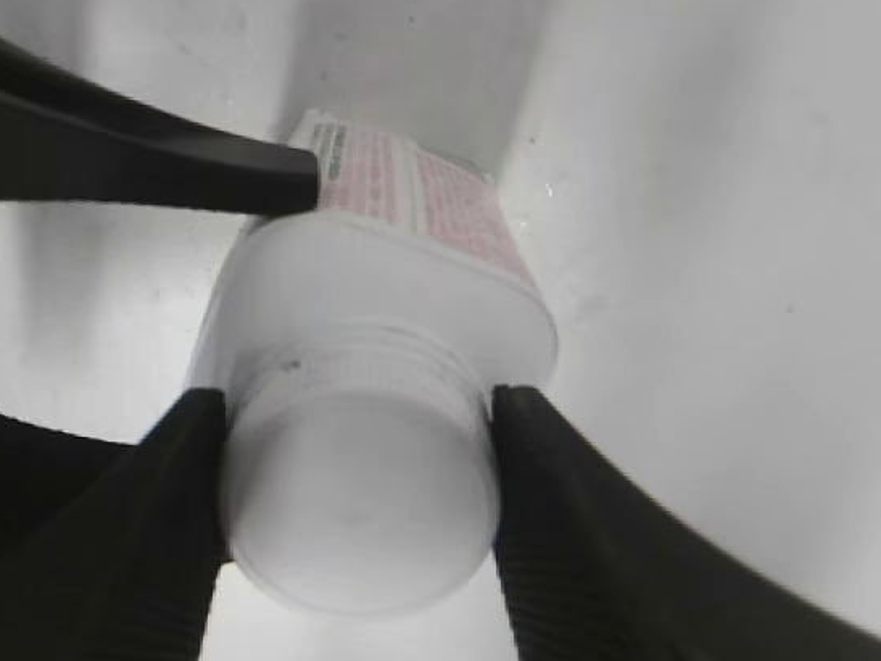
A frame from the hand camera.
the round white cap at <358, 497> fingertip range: 1.6 cm
